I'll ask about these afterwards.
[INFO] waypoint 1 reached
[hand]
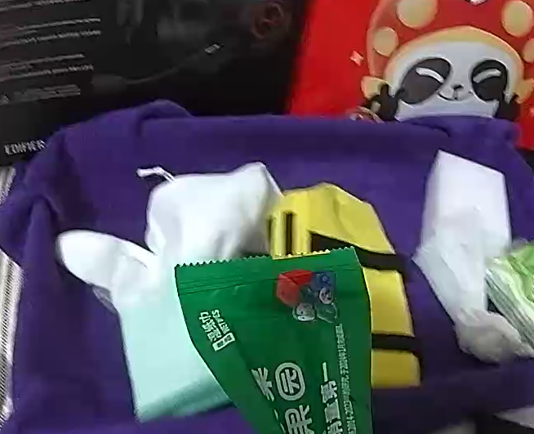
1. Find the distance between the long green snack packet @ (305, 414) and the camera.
approximately 11.8 cm
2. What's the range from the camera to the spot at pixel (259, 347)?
approximately 13.1 cm
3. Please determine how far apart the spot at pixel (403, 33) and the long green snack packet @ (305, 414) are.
approximately 28.1 cm
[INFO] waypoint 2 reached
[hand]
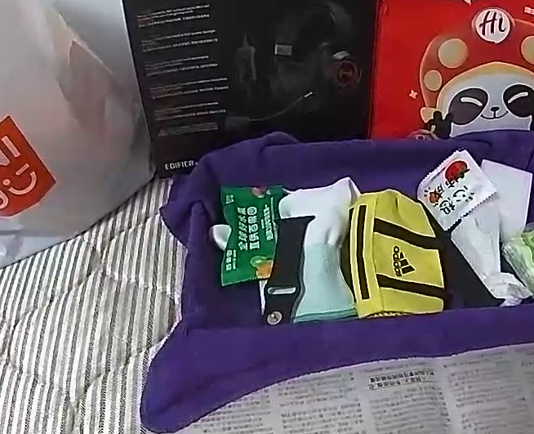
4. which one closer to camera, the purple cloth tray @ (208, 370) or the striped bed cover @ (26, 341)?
the purple cloth tray
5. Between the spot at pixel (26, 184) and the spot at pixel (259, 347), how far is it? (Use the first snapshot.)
approximately 18.6 cm
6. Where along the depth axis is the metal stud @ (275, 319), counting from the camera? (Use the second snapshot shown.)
approximately 33.0 cm
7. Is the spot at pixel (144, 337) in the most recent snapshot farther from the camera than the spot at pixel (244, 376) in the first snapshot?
yes
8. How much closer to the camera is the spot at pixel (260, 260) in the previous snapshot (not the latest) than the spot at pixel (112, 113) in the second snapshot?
28.6 cm
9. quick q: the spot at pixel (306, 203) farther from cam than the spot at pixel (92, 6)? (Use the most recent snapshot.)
no
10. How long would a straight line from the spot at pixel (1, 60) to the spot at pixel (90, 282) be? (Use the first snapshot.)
approximately 16.0 cm
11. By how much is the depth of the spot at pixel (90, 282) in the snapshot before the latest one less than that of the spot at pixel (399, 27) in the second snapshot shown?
16.9 cm
